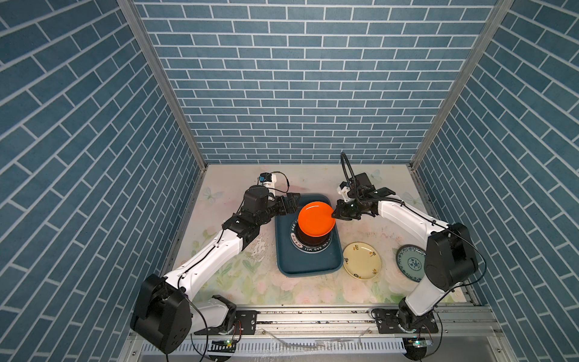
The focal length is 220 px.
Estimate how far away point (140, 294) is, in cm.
41.8
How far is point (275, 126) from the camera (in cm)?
110.1
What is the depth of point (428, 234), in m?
0.495
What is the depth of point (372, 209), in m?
0.673
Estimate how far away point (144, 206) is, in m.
0.812
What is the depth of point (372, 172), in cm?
122.6
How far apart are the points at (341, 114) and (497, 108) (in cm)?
56.1
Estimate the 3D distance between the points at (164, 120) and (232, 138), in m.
0.312
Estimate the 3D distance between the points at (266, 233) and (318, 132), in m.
0.557
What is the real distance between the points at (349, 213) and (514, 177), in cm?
51.7
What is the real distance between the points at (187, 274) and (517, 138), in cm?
98.2
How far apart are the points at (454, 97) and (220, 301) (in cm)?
119.3
